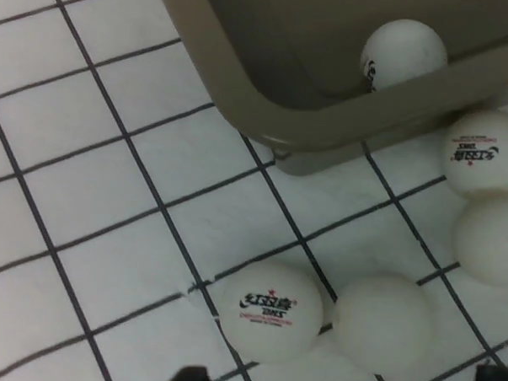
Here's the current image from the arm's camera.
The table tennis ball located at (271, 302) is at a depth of 0.272 metres.
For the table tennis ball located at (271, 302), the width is 0.038 metres.
